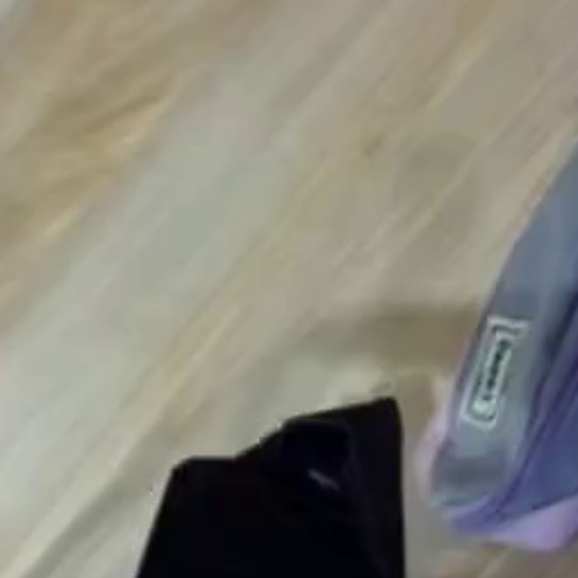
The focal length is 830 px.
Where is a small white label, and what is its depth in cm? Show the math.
Pixel: (483, 399)
Edge pixels: (476, 424), (508, 320)
Apparent size = sqrt((508 - 476)^2 + (424 - 320)^2) = 109 px
Actual size: about 3.8 cm
Distance = focal length * actual size / apparent size = 830 * 3.8 / 109 = 28.9 cm
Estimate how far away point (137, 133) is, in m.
0.37
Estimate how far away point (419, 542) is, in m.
0.35
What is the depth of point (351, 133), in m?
0.36
